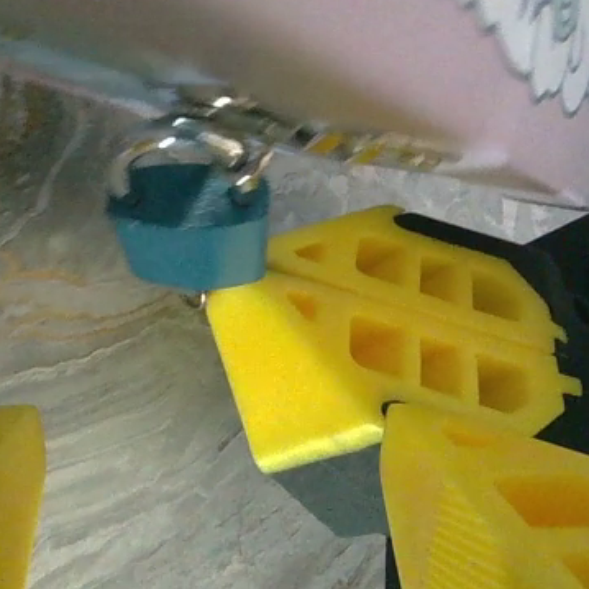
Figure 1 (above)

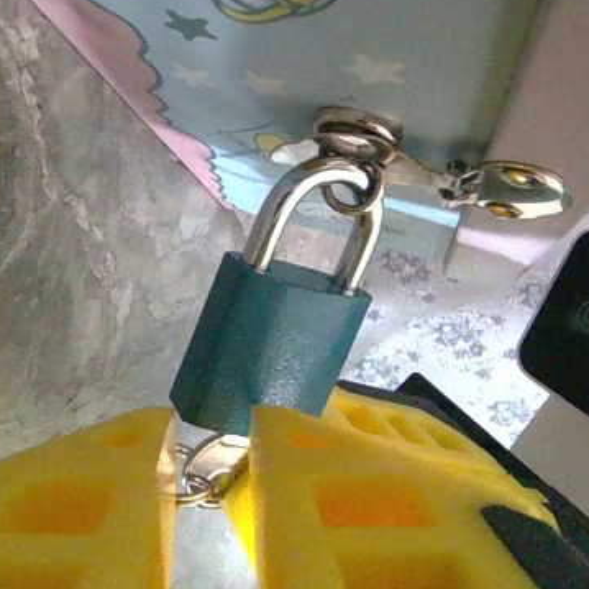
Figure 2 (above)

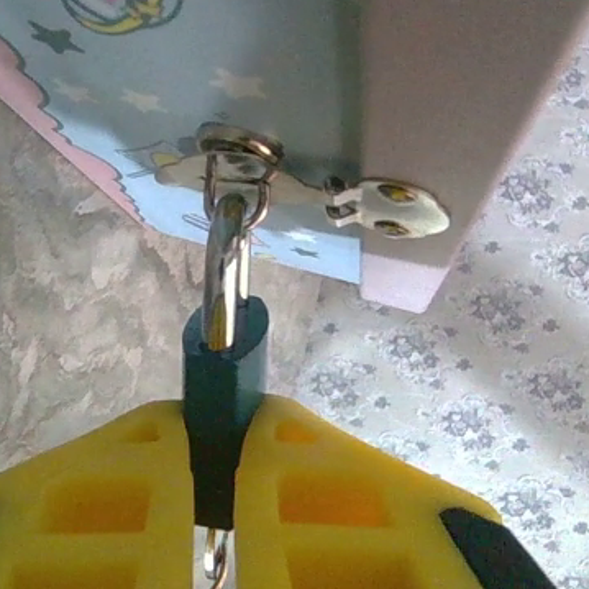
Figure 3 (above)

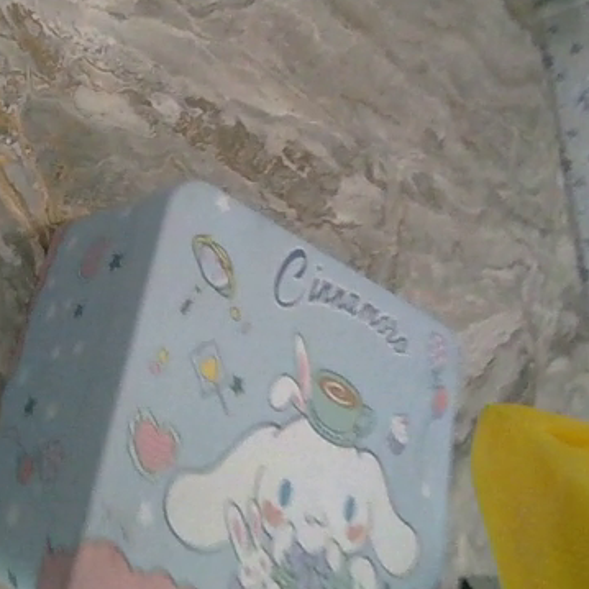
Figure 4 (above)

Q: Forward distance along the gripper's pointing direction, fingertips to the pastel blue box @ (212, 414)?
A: The gripper's remaining advance to be level with the pastel blue box @ (212, 414) is 7.5 cm.
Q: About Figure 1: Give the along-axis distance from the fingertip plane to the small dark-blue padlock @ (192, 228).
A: The forward distance from the fingertips along the tool axis to the small dark-blue padlock @ (192, 228) is 2.1 cm.
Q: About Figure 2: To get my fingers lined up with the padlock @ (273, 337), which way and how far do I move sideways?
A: The left/right displacement of the padlock @ (273, 337) relative to the tool tip is 0.8 cm right.
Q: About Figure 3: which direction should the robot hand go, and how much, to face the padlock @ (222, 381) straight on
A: Before approaching the padlock @ (222, 381), the arm must first move 0.1 cm right and 1.7 cm up.
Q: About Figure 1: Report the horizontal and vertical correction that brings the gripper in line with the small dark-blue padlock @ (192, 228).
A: The gripper is lined up with the small dark-blue padlock @ (192, 228) once it moves 0.3 cm left and 2.4 cm up.
